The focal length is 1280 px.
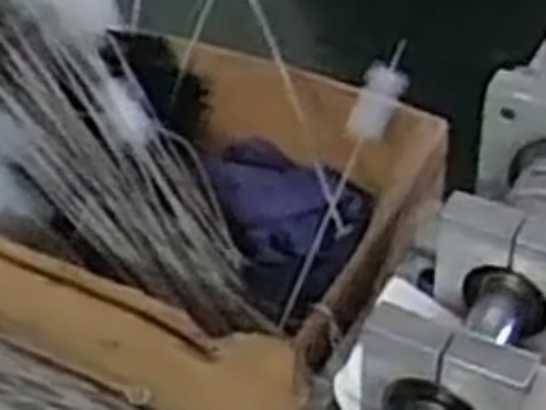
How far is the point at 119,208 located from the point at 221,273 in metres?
0.064

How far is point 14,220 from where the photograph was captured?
2.219 feet

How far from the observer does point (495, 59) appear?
2.541 metres

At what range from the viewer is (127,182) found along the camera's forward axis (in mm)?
672

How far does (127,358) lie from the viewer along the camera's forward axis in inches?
23.82

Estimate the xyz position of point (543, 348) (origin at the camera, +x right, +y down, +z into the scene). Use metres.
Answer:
(0.106, 0.057, 0.504)

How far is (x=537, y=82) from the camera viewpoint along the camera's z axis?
0.544m

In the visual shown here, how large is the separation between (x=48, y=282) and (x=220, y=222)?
0.369ft

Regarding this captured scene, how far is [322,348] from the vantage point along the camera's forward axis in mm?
560

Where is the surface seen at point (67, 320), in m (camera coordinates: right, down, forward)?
(-0.098, 0.055, 0.607)

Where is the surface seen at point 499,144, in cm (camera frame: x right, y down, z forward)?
(9.8, -2.6, 55.7)

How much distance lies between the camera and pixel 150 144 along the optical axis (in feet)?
2.225

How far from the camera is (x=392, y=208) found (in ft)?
1.992

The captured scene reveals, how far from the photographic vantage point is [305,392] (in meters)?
0.559
